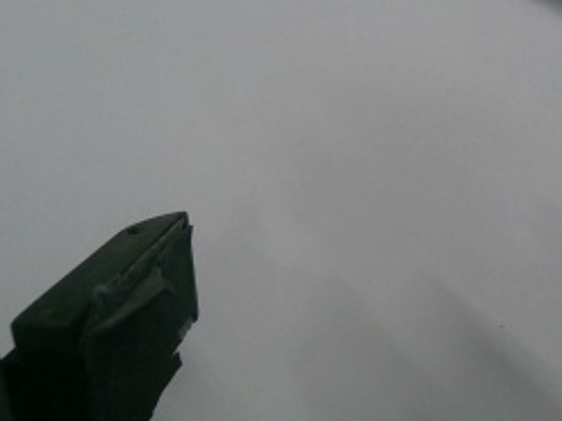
Point [299, 169] appears at a camera distance of 156 millimetres.
Along the camera's viewing axis, point [30, 358] is 65 millimetres out.
As the crow flies, point [30, 358] to point [442, 417] is 90 millimetres.
Along the camera's viewing axis, point [401, 64] is 175 millimetres out.
